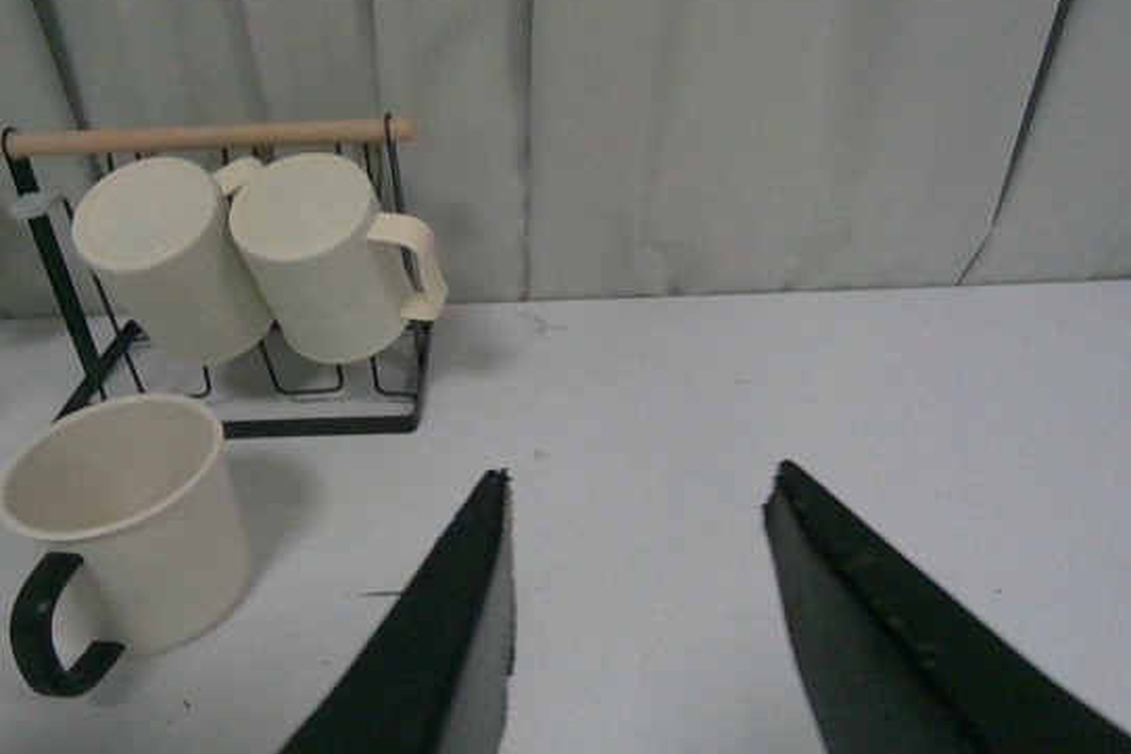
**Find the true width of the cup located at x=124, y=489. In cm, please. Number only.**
8.2

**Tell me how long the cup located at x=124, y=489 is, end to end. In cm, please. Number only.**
11.5

